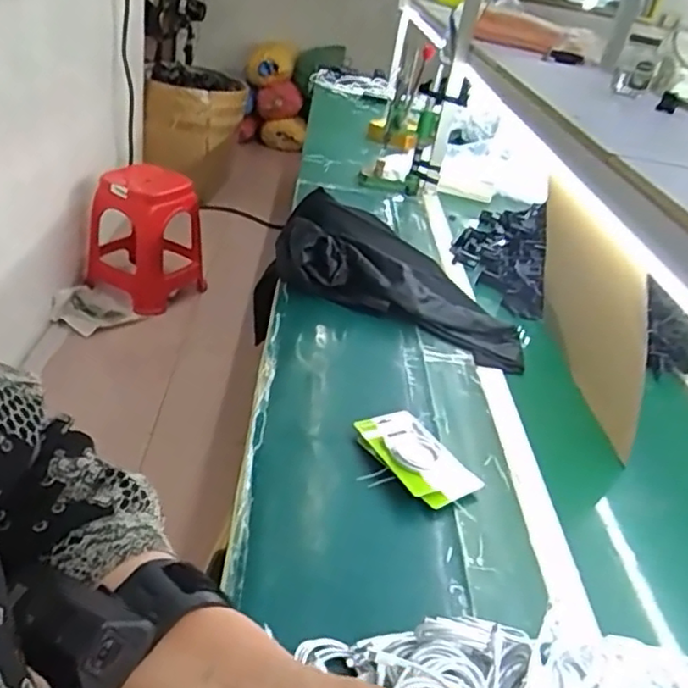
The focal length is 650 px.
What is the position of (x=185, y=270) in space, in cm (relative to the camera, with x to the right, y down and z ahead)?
(-65.5, -30.2, 268.7)

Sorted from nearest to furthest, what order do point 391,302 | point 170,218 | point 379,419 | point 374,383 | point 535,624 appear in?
point 535,624 < point 379,419 < point 374,383 < point 391,302 < point 170,218

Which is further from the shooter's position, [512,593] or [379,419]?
[379,419]

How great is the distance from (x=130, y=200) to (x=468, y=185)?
48.23 inches

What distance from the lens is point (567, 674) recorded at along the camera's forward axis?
634mm

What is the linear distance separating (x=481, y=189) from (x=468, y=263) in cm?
55.0

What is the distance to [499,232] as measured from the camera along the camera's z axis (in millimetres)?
1688

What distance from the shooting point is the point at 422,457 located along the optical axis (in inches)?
37.31

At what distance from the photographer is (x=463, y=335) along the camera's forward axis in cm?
129.3

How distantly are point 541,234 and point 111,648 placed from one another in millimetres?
1478

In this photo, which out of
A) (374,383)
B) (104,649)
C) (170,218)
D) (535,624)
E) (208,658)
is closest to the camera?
(104,649)

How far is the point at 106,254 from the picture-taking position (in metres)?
2.512

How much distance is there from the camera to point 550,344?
4.672 ft

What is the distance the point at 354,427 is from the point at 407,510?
6.71 inches

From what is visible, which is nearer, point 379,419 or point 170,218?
point 379,419

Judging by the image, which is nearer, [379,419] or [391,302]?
[379,419]

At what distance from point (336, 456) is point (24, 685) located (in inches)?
30.53

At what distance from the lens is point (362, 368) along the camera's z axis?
47.14 inches

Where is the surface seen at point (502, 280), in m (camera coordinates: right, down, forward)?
(0.377, -0.153, 1.555)

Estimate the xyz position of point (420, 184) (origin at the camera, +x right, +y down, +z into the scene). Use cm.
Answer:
(23.9, -49.8, 203.2)

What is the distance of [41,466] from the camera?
323mm

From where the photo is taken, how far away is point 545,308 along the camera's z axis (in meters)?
1.430

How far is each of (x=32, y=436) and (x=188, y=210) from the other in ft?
7.762
